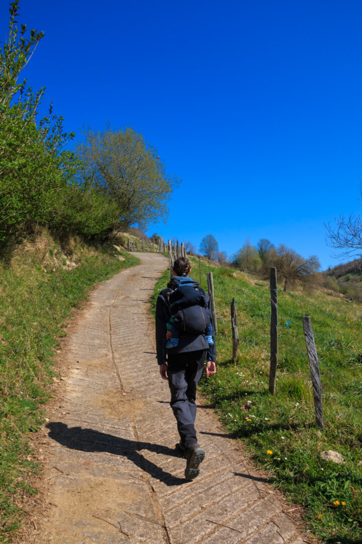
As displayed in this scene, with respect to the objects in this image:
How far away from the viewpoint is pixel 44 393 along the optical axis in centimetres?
527

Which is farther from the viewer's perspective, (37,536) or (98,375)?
(98,375)

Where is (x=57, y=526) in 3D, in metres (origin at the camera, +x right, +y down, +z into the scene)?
(-1.08, 2.21, 2.91)

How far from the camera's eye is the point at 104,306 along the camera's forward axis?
12242mm

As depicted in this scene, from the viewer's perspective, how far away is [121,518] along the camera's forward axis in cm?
304

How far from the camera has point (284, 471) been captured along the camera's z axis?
3613 mm

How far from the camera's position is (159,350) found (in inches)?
146

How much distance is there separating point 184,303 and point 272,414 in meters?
2.28

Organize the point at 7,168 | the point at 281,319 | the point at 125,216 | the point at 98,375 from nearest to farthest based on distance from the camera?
the point at 98,375 → the point at 7,168 → the point at 281,319 → the point at 125,216

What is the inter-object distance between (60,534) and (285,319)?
30.1ft

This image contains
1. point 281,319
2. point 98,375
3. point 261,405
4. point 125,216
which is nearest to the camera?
point 261,405

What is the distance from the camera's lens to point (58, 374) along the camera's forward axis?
6.12 meters

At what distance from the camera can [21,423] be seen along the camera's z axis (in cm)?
428

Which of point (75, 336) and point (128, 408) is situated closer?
point (128, 408)

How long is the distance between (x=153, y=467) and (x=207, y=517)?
968 mm

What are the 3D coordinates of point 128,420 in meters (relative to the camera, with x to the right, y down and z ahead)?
(-0.78, 2.21, 4.99)

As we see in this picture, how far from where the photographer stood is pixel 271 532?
2896mm

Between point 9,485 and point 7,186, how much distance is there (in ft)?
21.6

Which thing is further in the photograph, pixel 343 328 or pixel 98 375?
pixel 343 328

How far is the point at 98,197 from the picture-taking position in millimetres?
18328

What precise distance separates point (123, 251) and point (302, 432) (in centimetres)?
2584

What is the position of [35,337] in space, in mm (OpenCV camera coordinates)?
(-3042, 1366, 7004)

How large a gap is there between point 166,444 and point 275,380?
199 cm
